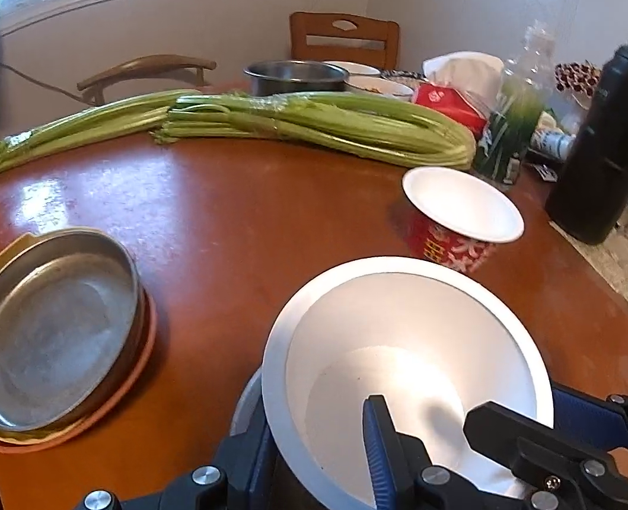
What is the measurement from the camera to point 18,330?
178 millimetres

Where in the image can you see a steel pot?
(297, 75)

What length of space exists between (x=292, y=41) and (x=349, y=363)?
1198 mm

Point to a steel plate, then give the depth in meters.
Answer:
[44,324], 0.184 meters

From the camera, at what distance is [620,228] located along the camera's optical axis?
1.371 ft

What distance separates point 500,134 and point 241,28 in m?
1.142

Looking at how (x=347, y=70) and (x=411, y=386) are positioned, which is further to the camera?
(x=347, y=70)

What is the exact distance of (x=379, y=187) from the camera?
0.388 m

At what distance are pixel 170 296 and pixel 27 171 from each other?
36.8cm

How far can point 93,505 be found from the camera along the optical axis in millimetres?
55

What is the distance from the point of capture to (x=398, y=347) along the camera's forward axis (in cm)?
15.8

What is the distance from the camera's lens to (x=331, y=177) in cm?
39.2

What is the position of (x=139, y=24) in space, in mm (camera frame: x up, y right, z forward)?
(827, -598, 973)

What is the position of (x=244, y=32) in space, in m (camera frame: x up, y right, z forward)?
(0.838, -0.257, 1.159)

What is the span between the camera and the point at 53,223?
303 millimetres

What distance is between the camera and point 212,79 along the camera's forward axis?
1225mm

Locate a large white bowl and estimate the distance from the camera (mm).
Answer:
(406,372), 154 mm

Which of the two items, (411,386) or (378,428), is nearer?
(378,428)

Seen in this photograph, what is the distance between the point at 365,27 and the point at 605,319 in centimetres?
123.2

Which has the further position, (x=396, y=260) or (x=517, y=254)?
(x=517, y=254)

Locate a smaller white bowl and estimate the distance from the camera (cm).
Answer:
[462, 207], 32.5 cm

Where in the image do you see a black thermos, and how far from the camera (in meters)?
(611, 140), 0.294 meters
